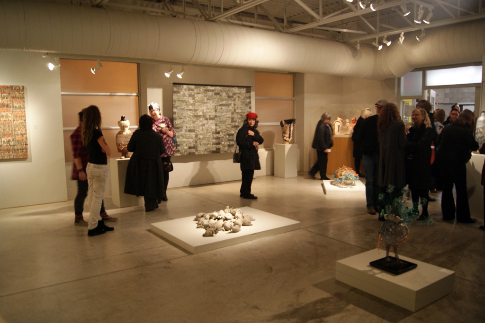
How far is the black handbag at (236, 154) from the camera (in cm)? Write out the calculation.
Edge pixels: (238, 147), (239, 162)
Actual span ≈ 29.6 cm
Span in the image = √((239 - 238)² + (162 - 147)²) = 15 px
Focal length ≈ 360 px
Depth = focal length × actual span / span in the image = 360 × 29.6 / 15 = 710.4 cm
